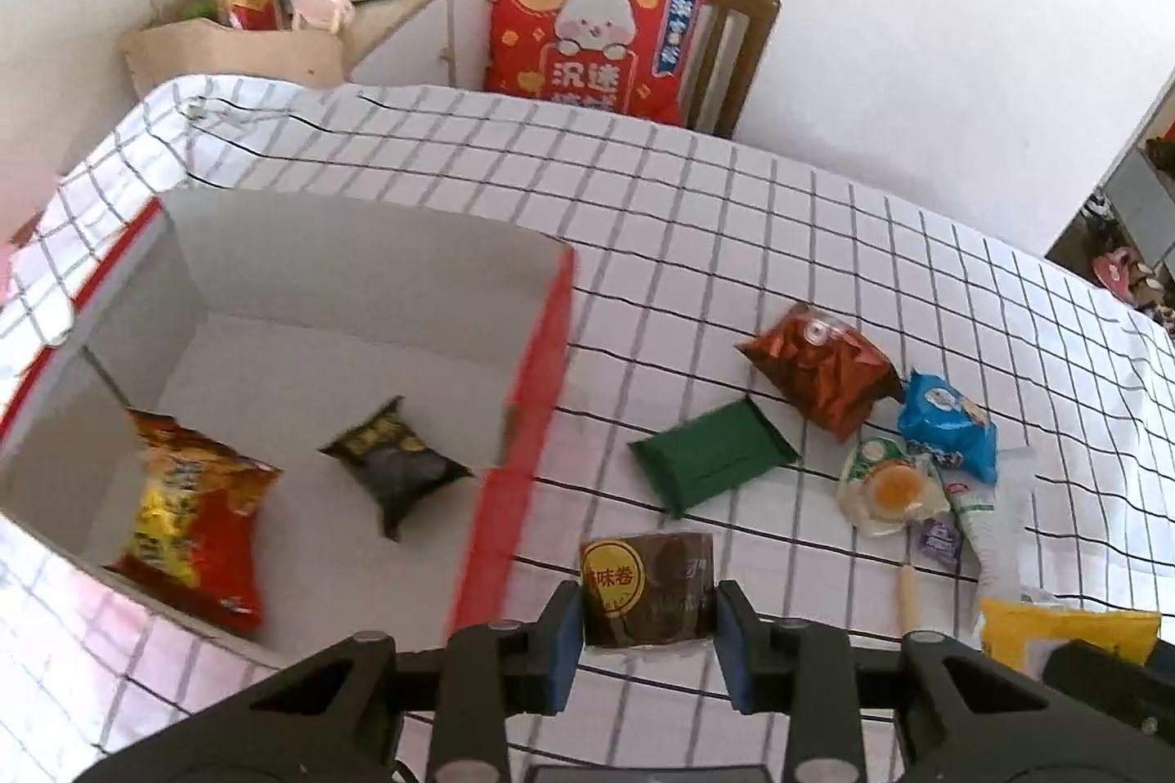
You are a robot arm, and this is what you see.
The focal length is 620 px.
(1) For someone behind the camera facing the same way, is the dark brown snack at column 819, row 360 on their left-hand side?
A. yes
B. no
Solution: B. no
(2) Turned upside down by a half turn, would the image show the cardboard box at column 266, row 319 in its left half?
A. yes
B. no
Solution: B. no
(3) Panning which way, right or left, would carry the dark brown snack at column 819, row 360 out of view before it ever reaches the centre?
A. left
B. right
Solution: A. left
